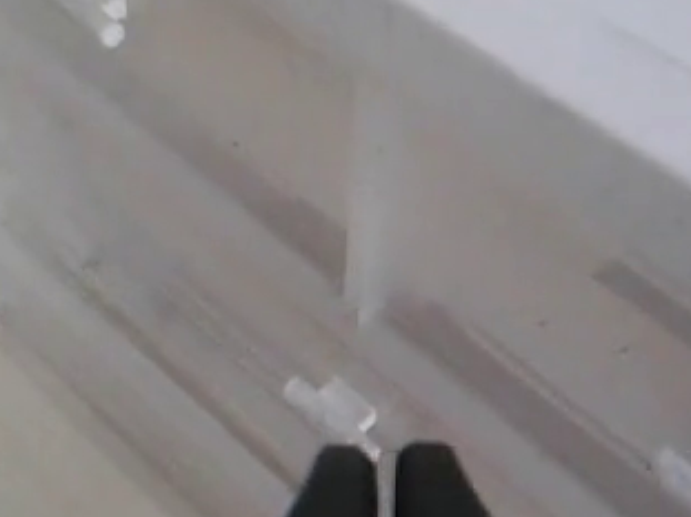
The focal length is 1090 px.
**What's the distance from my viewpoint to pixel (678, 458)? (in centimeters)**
18.5

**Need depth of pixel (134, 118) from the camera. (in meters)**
0.287

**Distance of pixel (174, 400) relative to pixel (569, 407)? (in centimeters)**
17.3

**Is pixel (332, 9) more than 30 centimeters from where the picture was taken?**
no

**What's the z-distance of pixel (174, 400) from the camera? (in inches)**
14.0

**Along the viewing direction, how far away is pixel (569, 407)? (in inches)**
8.4

